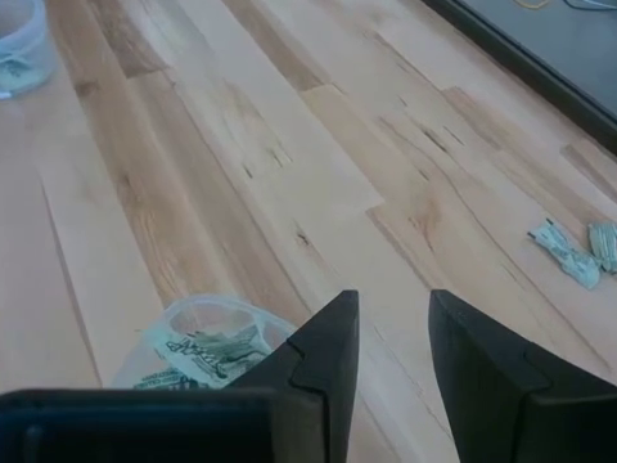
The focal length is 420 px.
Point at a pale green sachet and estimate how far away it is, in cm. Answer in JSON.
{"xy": [580, 265], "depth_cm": 31.1}
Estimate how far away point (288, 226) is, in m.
0.31
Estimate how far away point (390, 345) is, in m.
0.27
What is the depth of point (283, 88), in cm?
40.0
